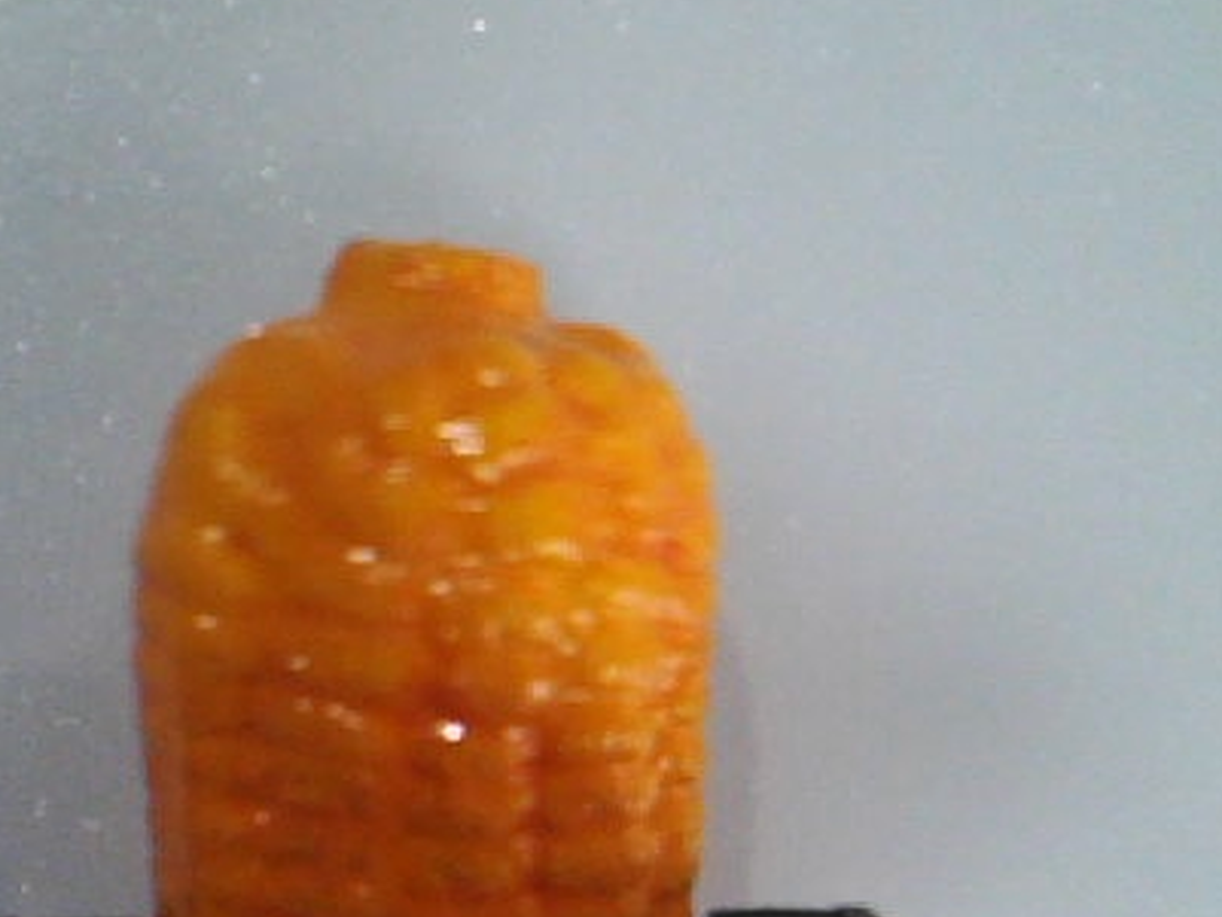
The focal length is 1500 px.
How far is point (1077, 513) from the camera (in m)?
0.146
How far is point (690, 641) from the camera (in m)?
0.106
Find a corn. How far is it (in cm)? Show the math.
Pixel: (428, 754)
Edges: (150, 814), (702, 814)
Size in the image = 702 − 150 = 552 px
True size ≈ 3.9 cm
Depth = focal length × true size / size in the image = 1500 × 3.9 / 552 = 10.6 cm
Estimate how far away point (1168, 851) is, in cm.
14.8
